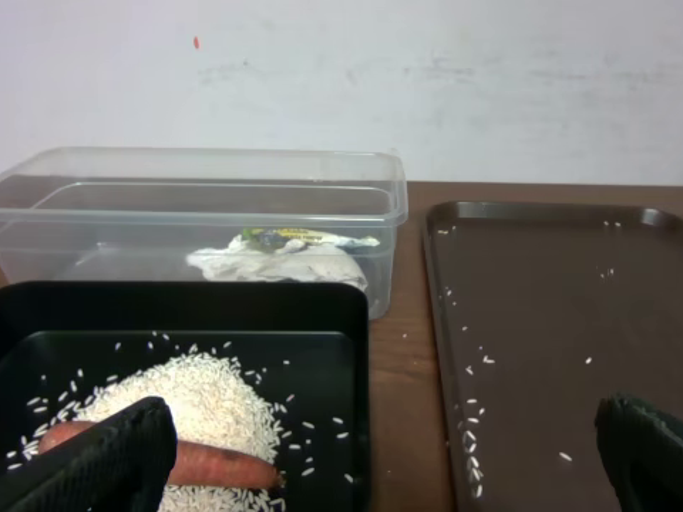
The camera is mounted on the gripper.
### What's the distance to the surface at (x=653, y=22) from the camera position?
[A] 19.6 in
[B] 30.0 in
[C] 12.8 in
A

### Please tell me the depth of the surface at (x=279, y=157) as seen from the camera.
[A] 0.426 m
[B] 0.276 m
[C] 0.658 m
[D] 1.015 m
A

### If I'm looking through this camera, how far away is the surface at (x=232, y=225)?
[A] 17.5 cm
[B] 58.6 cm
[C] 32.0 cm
C

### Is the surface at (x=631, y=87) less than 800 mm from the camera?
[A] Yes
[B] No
A

